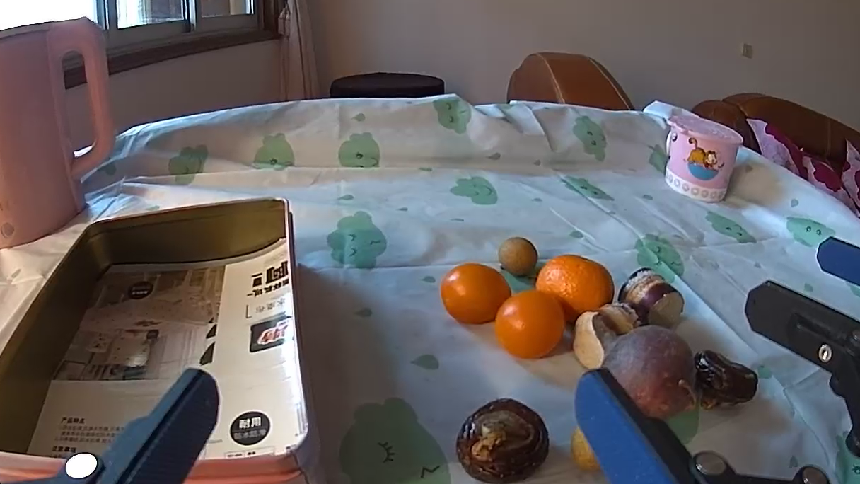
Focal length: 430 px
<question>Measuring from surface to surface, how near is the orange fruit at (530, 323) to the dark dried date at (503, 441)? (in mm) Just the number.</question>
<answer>45</answer>
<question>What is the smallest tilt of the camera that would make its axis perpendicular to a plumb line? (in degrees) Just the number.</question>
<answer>29</answer>
